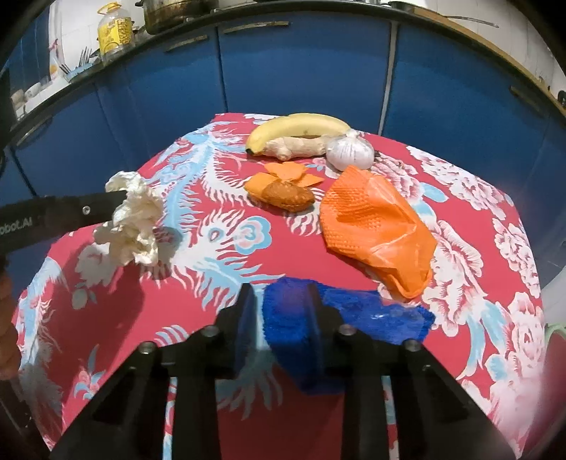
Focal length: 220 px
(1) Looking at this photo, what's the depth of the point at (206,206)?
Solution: 194 mm
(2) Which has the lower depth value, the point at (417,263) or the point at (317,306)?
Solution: The point at (317,306)
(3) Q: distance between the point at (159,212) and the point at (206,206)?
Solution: 66 mm
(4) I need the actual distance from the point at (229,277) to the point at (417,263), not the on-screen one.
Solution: 129 mm
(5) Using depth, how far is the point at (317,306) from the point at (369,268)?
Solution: 66 mm
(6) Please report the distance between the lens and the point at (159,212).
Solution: 130 mm
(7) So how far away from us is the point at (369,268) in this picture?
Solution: 145 mm
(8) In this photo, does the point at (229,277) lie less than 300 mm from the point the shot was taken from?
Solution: Yes
